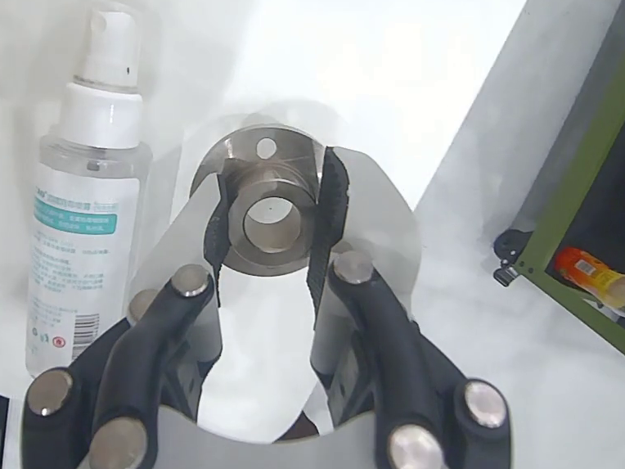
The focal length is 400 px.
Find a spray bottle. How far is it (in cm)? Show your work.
Location: (80, 223)
Opposite edges: (36, 182), (138, 200)
Size in the image = √((138 − 36)² + (200 − 182)²) = 104 px
Real size ≈ 3.4 cm
Distance from the camera = focal length × real size ÷ size in the image = 400 × 3.4 ÷ 104 = 13.1 cm
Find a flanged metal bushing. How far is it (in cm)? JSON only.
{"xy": [258, 150], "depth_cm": 12.9}
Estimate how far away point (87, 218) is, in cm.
13.4
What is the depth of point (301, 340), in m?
0.186
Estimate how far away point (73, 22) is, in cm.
14.7
